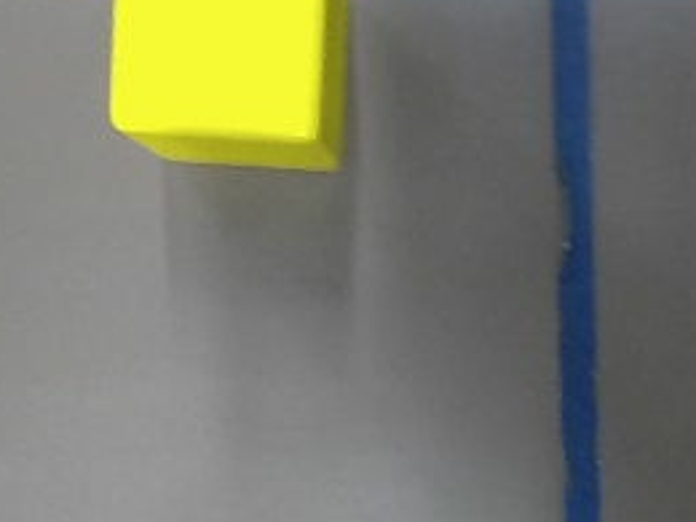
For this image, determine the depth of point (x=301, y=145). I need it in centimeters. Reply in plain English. Somewhere near 30.2 cm.
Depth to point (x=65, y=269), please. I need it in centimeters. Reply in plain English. 34.6 cm.
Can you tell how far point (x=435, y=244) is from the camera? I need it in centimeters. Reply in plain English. Depth: 33.7 cm.
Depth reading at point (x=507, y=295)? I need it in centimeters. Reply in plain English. It's 33.4 cm away.
